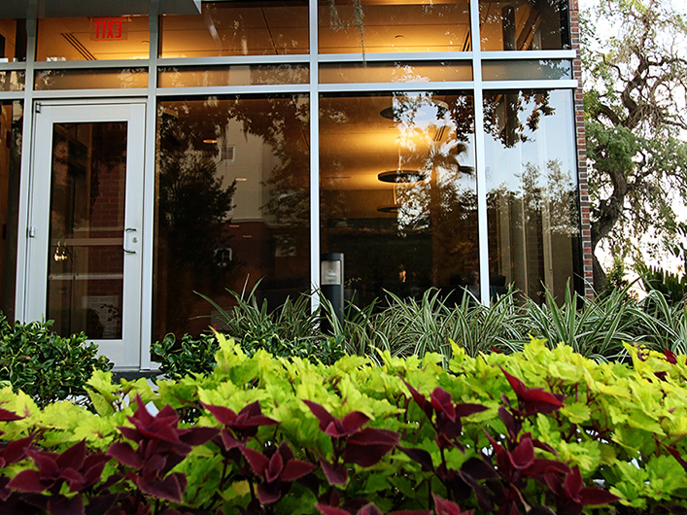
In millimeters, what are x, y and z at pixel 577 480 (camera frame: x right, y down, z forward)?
(294, 280, 731)

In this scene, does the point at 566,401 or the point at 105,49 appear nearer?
the point at 566,401

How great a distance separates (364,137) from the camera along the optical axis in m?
5.15

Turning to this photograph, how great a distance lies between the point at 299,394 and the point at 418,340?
6.92 ft

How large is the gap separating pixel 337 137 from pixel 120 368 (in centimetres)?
266

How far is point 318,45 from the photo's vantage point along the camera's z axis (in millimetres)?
5174

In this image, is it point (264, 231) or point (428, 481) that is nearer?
point (428, 481)

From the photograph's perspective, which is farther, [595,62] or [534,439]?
[595,62]

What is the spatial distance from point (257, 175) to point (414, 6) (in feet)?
6.89

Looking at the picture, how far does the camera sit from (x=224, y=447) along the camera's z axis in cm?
73

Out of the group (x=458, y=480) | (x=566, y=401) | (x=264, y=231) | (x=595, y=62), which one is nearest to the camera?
(x=458, y=480)

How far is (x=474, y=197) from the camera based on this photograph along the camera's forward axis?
16.6ft

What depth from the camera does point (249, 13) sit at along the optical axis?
17.2 feet

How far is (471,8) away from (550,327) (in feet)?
11.4

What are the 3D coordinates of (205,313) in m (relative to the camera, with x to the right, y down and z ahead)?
(-1.17, 0.47, 4.98)

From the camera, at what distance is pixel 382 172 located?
5.15m

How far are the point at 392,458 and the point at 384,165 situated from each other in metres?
4.48

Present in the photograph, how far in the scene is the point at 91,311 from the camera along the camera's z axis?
497 centimetres

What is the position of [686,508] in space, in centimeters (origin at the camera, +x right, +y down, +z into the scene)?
(47, 34, 79)

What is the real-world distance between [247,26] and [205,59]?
19.2 inches

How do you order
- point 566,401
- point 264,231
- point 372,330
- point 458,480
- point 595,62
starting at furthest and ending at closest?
point 595,62 > point 264,231 > point 372,330 > point 566,401 > point 458,480

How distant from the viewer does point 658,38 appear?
1331 centimetres

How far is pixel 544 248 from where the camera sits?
4.98 meters
